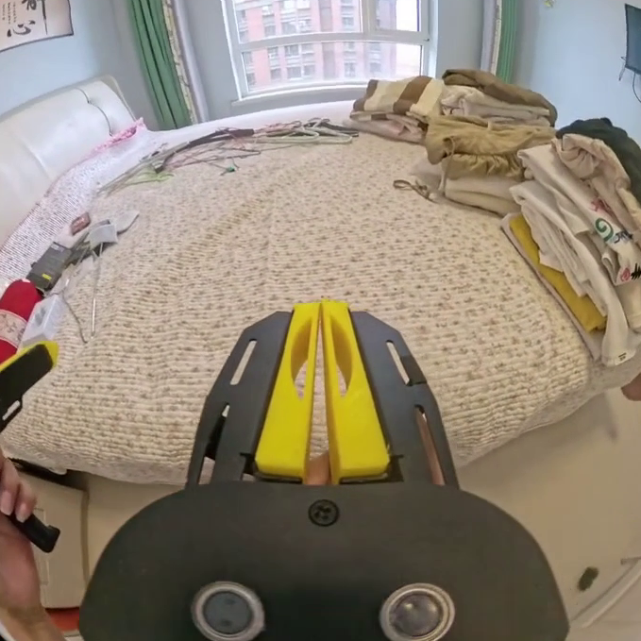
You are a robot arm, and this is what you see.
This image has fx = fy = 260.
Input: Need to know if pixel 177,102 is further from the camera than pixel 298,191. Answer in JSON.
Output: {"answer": true}
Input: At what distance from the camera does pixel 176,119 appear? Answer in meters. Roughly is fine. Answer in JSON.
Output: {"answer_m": 1.73}
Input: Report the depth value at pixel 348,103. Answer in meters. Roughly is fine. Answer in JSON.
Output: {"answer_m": 1.27}
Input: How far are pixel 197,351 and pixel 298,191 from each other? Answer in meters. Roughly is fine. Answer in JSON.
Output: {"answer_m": 0.49}
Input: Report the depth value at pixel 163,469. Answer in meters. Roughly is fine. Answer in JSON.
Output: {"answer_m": 0.32}
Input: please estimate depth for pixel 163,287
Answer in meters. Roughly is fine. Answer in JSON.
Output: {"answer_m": 0.46}
